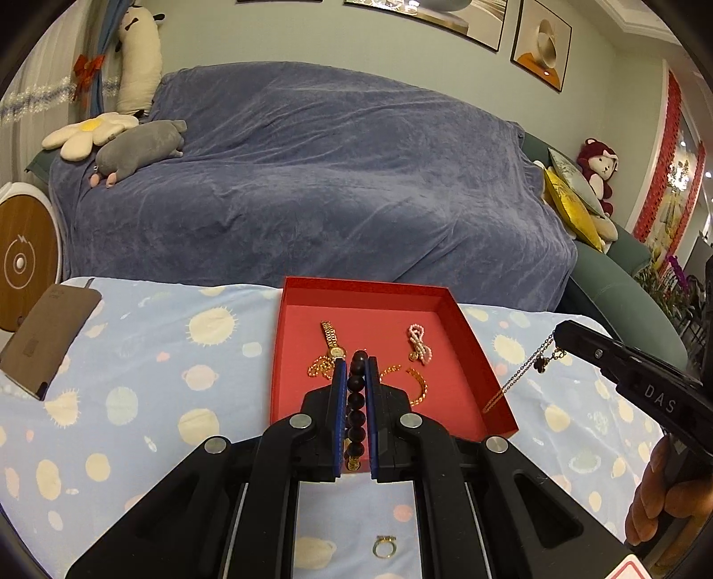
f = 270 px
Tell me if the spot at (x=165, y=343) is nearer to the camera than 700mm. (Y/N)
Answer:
Y
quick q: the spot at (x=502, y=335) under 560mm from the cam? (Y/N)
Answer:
Y
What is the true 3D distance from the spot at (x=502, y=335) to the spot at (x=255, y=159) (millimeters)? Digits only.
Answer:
1026
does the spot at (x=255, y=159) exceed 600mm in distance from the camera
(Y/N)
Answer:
Y
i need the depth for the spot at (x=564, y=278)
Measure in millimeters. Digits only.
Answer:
985
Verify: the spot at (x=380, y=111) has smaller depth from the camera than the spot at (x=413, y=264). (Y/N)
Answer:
N
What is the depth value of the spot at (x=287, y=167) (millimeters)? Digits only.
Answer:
909
